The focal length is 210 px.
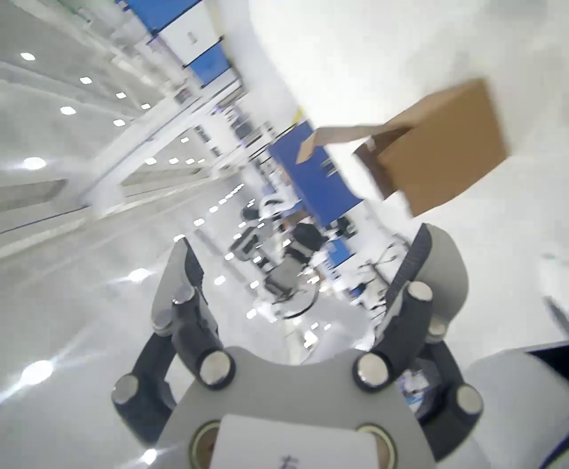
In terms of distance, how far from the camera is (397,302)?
7.4 cm

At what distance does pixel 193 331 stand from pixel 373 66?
1.205 feet

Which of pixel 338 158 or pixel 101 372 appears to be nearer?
pixel 338 158

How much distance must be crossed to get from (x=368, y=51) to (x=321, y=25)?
11.2cm

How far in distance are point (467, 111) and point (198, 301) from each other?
0.834 feet

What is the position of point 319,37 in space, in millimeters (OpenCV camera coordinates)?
(44, -323, 352)

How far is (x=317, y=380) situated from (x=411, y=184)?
0.209 metres

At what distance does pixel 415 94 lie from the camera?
0.256 metres

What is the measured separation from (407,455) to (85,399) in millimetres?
4373

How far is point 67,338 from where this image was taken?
108.16 inches

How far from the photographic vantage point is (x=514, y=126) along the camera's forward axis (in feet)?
0.580

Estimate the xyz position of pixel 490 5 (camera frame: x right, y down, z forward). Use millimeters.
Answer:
(140, -159, 134)

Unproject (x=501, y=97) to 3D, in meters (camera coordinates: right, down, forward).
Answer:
(0.176, -0.111, 0.172)

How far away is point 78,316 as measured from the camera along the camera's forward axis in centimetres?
300.3

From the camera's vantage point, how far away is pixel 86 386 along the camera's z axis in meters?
2.610

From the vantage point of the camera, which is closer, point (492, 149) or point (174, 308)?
point (174, 308)

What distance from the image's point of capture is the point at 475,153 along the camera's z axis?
0.656ft

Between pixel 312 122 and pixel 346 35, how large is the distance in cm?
38.5

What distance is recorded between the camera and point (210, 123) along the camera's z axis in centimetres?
570.5

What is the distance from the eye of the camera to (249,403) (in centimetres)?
5.2

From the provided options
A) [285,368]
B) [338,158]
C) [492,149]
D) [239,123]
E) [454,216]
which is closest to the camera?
[285,368]

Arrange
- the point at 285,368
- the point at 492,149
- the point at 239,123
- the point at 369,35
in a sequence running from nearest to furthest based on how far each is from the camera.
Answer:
1. the point at 285,368
2. the point at 492,149
3. the point at 369,35
4. the point at 239,123

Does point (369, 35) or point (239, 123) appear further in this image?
point (239, 123)
